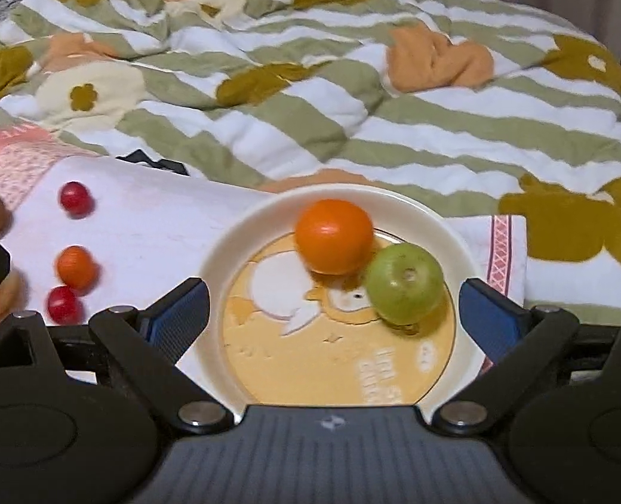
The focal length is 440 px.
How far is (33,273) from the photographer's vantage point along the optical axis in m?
0.35

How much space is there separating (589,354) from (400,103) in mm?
735

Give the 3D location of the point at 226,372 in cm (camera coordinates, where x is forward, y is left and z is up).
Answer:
(28.0, 5.5, -8.0)

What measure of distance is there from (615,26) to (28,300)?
4.602 feet

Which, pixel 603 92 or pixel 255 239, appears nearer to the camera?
pixel 255 239

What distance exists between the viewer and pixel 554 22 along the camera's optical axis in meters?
0.92

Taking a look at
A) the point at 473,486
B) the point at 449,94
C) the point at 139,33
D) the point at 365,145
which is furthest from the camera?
the point at 139,33

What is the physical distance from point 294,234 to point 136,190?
0.600ft

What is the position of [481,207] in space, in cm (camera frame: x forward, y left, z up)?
(51.2, -20.7, 5.0)

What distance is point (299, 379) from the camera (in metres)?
0.28

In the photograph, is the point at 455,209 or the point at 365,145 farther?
the point at 365,145

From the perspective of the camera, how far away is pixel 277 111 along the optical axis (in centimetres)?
66.6

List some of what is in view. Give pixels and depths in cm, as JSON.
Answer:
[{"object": "striped flowered quilt", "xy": [313, 93], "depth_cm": 69.3}, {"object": "small orange fruit", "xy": [76, 267], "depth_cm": 32.1}, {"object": "pink-and-white cloth", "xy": [158, 206], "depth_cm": 38.6}, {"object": "cream plate", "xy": [230, 254], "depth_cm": 32.4}, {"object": "green apple", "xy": [404, 282], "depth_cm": 26.9}]

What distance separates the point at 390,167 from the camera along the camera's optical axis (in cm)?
63.4

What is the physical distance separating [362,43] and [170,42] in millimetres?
454

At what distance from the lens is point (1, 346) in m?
0.07

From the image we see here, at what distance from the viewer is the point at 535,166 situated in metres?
0.62

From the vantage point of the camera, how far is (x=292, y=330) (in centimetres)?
30.4
